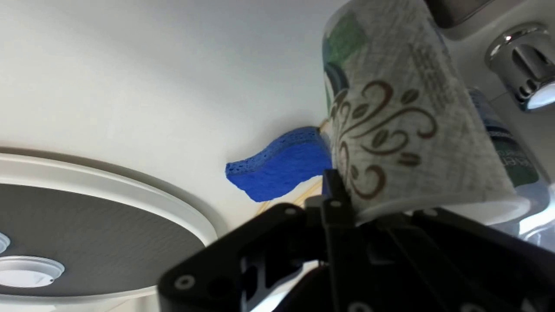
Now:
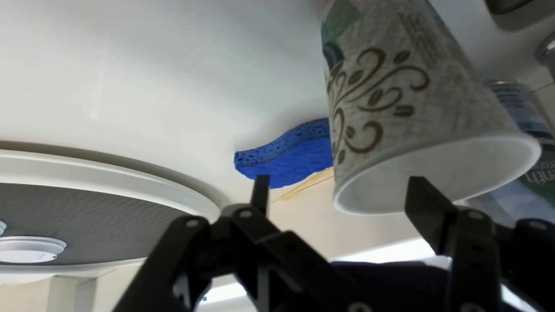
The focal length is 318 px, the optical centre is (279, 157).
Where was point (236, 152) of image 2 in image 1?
[228, 163]
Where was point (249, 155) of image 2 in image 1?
[240, 165]
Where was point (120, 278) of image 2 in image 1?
out of view
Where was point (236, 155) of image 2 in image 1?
[227, 166]
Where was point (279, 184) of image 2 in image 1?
[269, 196]
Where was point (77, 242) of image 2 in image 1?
[75, 266]
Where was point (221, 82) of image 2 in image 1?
[210, 89]
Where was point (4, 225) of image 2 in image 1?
[8, 241]
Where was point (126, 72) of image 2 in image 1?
[129, 79]
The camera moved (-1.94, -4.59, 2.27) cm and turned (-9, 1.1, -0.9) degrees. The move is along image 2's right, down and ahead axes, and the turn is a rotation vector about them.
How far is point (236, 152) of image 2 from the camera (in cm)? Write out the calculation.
Same point in image 1: (228, 163)
Lens distortion: small
With the camera's turn undone = (228, 163) rotated by (9, -1.1, 0.9) degrees = (221, 112)
Parallax in y = 112 - 152 = -40 px
Pixels from centre = 112 - 157 = -45 px
Depth = (focal length * move down - pixels from centre * move ahead) / parallax = (318 * (-4.59) - (-45) * 2.27) / (-40) = (-1459.62 - (-102.15)) / (-40) = -1357.47 / (-40) = 33.9 cm
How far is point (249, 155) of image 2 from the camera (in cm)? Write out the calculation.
Same point in image 1: (240, 165)
Lens distortion: small
With the camera's turn undone = (240, 165) rotated by (9, -1.1, 0.9) degrees = (234, 114)
Parallax in y = 114 - 155 = -41 px
Pixels from centre = 114 - 157 = -43 px
Depth = (focal length * move down - pixels from centre * move ahead) / parallax = (318 * (-4.59) - (-43) * 2.27) / (-41) = (-1459.62 - (-97.61)) / (-41) = -1362.01 / (-41) = 33.2 cm
